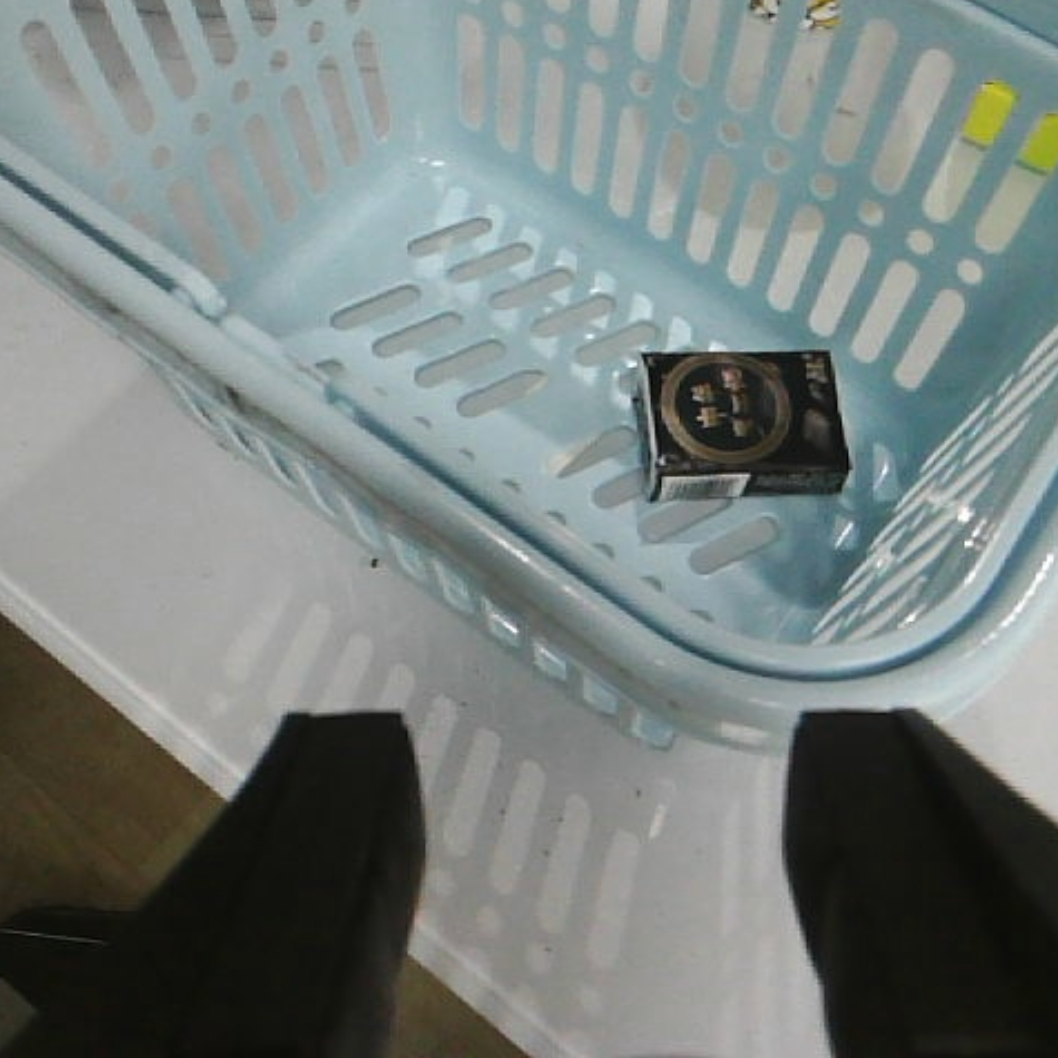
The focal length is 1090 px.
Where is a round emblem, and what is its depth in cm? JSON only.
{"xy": [745, 424], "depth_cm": 39.9}
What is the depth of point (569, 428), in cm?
42.7
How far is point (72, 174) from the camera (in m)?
0.33
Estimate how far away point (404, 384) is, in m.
0.43
